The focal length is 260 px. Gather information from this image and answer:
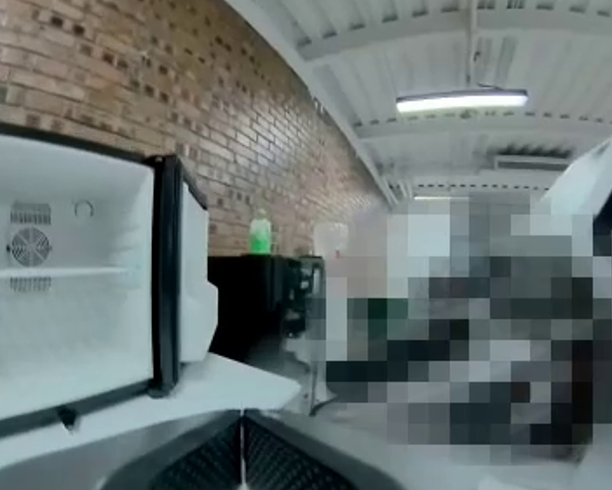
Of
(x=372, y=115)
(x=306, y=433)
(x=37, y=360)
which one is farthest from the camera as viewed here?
(x=372, y=115)

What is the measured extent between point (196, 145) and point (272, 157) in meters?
0.640

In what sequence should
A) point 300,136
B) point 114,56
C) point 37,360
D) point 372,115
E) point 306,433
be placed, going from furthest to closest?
point 372,115, point 300,136, point 114,56, point 37,360, point 306,433

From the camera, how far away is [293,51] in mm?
1890

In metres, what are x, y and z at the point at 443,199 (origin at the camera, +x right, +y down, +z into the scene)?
(2.842, -0.957, 5.440)

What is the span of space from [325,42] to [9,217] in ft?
8.308

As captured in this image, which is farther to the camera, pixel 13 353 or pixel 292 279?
pixel 292 279

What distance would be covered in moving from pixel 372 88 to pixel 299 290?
2.744 metres

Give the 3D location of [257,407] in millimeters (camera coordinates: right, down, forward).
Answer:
(-85, 325, 461)

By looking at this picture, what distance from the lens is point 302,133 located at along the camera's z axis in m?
2.001

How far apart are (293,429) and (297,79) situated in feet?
7.507

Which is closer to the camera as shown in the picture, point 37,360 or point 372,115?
point 37,360

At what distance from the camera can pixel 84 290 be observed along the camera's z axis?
1.525 ft

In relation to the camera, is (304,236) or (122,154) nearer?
(122,154)

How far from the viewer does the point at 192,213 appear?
653mm

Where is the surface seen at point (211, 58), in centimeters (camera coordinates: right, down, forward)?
(-40.0, -92.2, 110.7)

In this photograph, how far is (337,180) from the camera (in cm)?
275.4

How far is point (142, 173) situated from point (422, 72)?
9.811 ft

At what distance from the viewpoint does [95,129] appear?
633 millimetres

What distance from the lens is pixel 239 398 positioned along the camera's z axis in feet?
1.587

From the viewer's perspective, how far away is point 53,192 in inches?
15.95

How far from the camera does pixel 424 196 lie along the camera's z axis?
18.332ft

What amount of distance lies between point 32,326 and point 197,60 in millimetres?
1237
